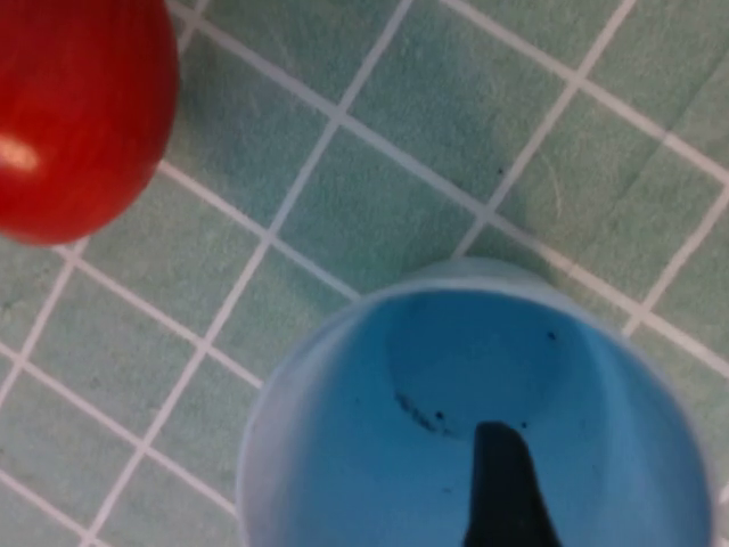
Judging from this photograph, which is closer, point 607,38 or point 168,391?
point 607,38

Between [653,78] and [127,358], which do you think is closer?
[653,78]

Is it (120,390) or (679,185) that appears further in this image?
(120,390)

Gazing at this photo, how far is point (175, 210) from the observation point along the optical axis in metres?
0.230

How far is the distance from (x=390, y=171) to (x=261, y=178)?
4.2 centimetres

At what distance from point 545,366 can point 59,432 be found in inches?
6.81

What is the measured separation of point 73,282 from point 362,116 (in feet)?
0.379

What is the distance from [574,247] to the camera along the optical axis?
0.700ft

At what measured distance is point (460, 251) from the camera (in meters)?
0.219

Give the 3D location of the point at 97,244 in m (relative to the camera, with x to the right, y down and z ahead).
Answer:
(-0.088, -0.013, 0.237)

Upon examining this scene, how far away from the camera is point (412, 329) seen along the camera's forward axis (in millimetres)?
209

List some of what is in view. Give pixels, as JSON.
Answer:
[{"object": "cup", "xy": [376, 433]}]

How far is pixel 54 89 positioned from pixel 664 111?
0.166 m

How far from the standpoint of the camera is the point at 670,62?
7.95 inches

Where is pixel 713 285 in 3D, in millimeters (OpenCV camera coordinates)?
(108, 1, 210)

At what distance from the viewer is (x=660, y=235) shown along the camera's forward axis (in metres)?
0.209

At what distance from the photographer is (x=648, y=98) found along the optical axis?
204mm

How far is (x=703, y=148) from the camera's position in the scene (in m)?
0.204
